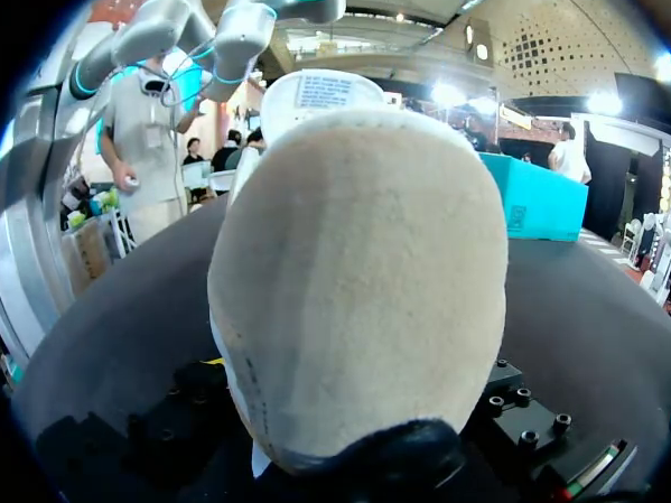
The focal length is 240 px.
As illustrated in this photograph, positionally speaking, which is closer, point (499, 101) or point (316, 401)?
point (316, 401)

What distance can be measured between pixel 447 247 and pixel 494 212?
0.055ft

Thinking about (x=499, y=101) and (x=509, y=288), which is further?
(x=499, y=101)

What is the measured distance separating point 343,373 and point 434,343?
19 mm

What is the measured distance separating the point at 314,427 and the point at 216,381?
0.045m

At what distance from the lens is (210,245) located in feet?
1.022

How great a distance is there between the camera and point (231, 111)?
3.727 metres

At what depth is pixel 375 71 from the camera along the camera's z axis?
15.575 ft

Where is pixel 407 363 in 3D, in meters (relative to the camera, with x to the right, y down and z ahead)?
(0.014, 0.022, 0.041)

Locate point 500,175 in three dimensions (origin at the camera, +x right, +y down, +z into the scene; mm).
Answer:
(273, -134, 312)

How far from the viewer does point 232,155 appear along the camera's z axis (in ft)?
5.903

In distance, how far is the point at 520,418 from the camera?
4.1cm

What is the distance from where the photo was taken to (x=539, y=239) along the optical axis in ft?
1.094

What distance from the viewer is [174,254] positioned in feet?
0.945

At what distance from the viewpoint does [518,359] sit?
0.375ft

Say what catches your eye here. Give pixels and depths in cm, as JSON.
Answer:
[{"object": "shoe", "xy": [356, 281], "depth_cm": 4.2}]

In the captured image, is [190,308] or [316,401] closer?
[316,401]

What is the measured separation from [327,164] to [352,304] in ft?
0.086
